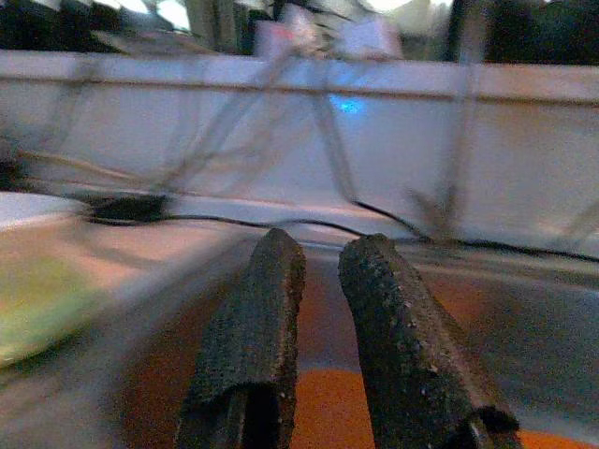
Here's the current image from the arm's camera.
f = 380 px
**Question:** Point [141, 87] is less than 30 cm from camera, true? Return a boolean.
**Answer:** False

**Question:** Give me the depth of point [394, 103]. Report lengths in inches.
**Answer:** 19.9 in.

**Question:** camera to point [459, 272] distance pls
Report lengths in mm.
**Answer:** 455 mm.

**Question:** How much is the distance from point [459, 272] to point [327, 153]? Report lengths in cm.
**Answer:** 23.6 cm.

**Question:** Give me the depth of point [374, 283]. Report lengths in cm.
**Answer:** 7.9 cm.

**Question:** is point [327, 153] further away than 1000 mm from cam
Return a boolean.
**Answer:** False

